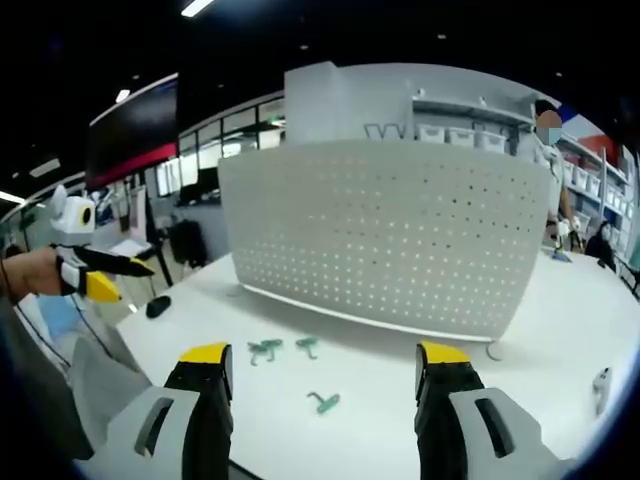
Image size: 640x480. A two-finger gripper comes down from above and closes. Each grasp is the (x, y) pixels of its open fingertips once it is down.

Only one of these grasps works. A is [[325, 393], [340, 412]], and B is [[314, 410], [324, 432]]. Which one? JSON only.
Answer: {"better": "A", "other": "misses"}

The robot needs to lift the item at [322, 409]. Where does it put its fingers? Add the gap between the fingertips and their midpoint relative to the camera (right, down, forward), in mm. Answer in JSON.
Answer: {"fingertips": [[324, 393], [334, 414]], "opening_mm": 43, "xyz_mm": [9, 245, 265]}

